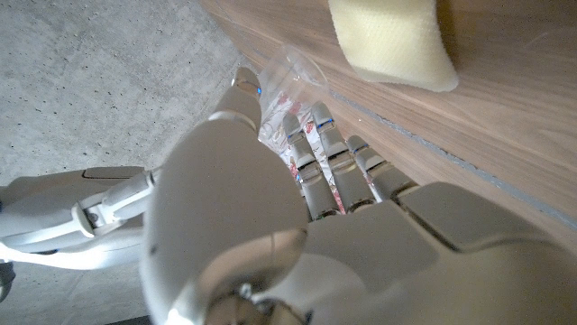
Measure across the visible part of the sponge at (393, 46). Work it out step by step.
True size ≈ 6.8 cm
Edges: (340, 46), (443, 46)
Apparent size = 443 - 340 = 103 px
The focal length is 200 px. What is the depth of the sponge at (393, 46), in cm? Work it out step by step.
Depth = focal length · true size / apparent size = 200 · 6.8 / 103 = 13.2 cm
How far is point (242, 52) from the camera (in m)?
0.746
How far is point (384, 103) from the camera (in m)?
0.246
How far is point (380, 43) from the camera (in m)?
0.133
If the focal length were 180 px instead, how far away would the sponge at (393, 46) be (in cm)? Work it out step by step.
Depth = focal length · true size / apparent size = 180 · 6.8 / 103 = 11.9 cm
